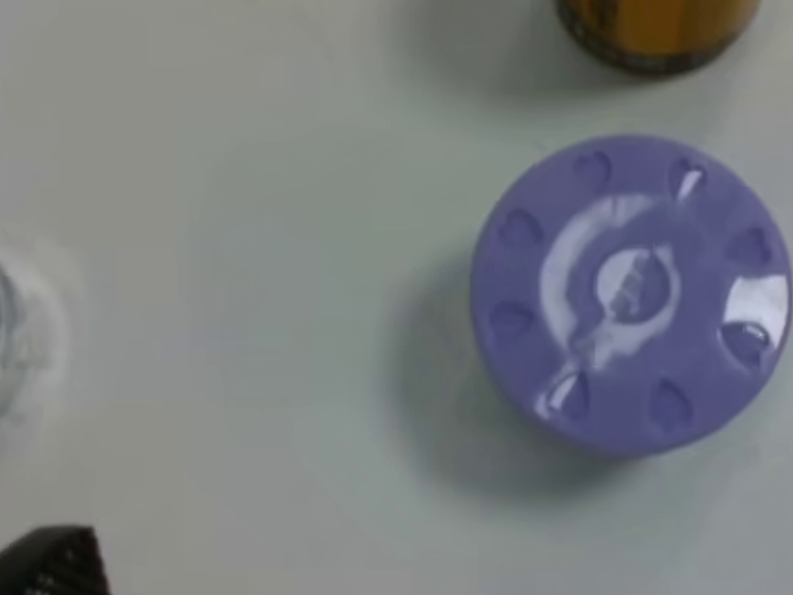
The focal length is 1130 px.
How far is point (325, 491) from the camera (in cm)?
30.0
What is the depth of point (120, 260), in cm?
32.2
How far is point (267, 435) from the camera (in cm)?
30.5
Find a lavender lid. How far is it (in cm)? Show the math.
Location: (633, 286)
Edges: (484, 226), (778, 360)
Size in the image = √((778 - 484)² + (360 - 226)²) = 323 px
Real size ≈ 7.5 cm
Distance from the camera = focal length × real size / size in the image = 1130 × 7.5 / 323 = 26.2 cm
